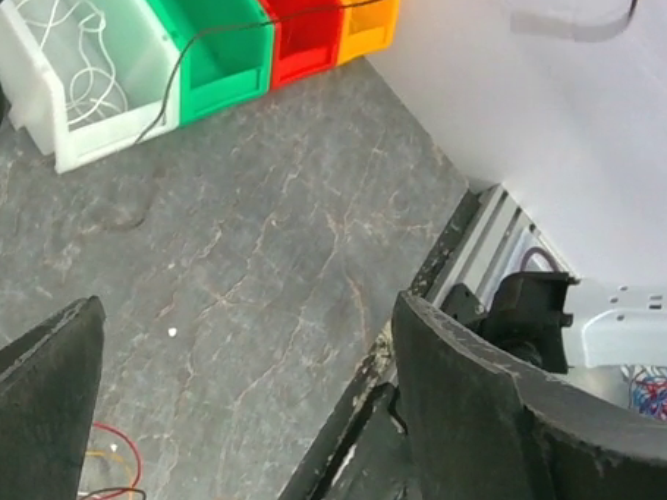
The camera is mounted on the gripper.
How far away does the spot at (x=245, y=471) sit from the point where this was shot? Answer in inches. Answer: About 19.0 in
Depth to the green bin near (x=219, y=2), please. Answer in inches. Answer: About 23.1 in
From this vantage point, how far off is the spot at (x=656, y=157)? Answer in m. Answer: About 0.779 m
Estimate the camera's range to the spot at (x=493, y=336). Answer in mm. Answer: About 579 mm
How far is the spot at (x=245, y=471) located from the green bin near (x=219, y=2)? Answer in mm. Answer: About 421 mm
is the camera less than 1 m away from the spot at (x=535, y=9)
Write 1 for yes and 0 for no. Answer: 1
